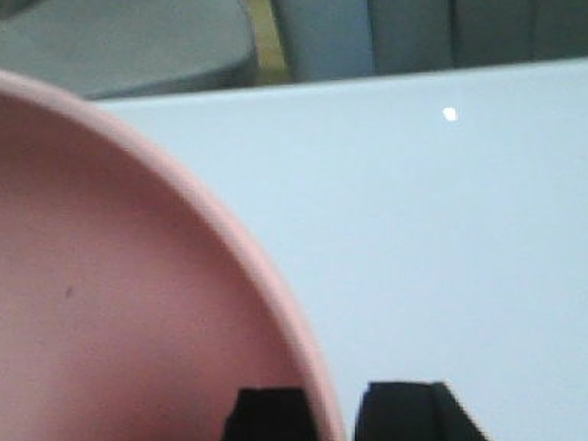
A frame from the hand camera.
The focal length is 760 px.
The distance from the camera to point <422, 377> minus the distance to point <320, 383> comes out to 341 mm.
Of the pink bowl @ <23, 332> and point <252, 429>, the one farther from the camera is the pink bowl @ <23, 332>.
Between point <584, 173> and point <300, 128>, the nearer to the camera turns out to be point <584, 173>.
The camera depth at point <437, 400> is 108 mm.
Judging by eye, point <476, 275> is 488 mm from the camera.
As the crow flies, the pink bowl @ <23, 332> to point <252, 429> is 75 mm.
